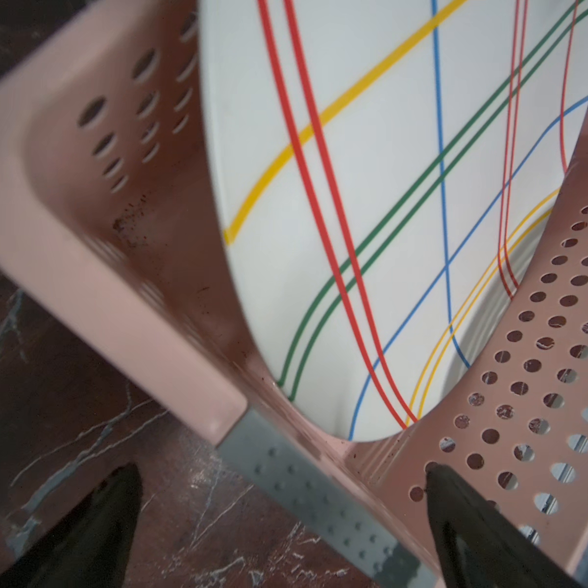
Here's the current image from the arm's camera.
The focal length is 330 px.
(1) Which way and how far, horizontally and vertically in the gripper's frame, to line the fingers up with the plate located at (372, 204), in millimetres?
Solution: It's 27 millimetres right and 66 millimetres up in the gripper's frame.
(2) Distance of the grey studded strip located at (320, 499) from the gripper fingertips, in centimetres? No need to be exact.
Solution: That's about 2 centimetres.
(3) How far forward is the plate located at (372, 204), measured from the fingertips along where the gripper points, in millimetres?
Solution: 37 millimetres more.
